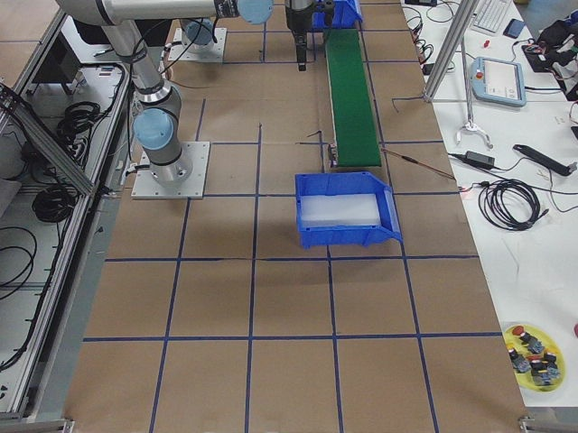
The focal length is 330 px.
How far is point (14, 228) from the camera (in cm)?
185.8
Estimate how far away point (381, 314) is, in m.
0.97
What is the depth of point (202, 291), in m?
1.01
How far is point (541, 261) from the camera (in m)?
1.12
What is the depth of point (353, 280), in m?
1.03
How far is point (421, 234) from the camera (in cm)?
110.0
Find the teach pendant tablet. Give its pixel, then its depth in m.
(499, 81), 1.526 m
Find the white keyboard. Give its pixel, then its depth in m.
(489, 19), 1.770 m
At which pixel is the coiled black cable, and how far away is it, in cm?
(512, 205), 123.7 cm
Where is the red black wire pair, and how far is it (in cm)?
(407, 159), 125.4 cm
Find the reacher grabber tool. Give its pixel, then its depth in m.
(470, 125), 1.420 m
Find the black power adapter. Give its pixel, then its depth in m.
(485, 161), 1.312 m
